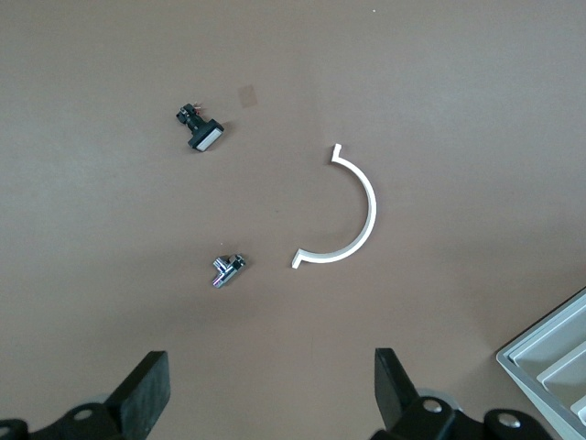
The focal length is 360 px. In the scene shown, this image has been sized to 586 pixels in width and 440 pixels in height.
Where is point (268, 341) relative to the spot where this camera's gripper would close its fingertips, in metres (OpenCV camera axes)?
(-0.034, 0.129, 0.412)

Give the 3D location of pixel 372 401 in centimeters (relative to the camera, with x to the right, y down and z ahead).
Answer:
(12.8, 29.6, 59.0)

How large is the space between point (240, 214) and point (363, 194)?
18.9 cm

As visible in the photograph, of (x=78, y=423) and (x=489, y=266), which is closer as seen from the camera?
(x=78, y=423)

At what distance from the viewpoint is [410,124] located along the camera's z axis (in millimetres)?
522

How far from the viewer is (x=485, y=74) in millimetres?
510

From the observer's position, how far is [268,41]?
0.508 meters

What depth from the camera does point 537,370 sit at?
1.740 ft

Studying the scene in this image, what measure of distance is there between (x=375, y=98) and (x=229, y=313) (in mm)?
399

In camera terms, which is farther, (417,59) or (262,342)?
(262,342)

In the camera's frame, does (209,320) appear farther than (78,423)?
Yes

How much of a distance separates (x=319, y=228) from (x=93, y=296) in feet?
1.243

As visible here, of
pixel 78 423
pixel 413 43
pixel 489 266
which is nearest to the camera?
pixel 78 423

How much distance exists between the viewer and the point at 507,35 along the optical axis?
19.77 inches

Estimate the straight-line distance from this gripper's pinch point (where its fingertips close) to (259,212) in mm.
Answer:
392

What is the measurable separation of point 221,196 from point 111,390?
382 millimetres

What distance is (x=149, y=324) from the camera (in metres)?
0.575

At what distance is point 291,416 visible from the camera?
0.597 m

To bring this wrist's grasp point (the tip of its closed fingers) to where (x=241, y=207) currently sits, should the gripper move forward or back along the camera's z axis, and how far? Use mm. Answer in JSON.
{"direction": "forward", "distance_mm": 380}

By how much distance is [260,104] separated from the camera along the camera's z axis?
521 mm

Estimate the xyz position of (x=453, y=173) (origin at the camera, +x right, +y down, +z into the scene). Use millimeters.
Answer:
(237, -76, 532)

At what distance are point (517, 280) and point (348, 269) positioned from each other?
0.881ft

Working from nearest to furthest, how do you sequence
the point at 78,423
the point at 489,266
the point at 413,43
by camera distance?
the point at 78,423, the point at 413,43, the point at 489,266

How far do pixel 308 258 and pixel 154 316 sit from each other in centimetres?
26.9

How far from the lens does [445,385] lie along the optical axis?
1.917 feet

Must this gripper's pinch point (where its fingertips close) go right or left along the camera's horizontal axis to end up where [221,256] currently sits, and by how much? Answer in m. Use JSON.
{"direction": "left", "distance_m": 0.107}

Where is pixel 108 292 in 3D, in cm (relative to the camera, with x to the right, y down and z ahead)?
(-30.2, 11.1, 56.8)
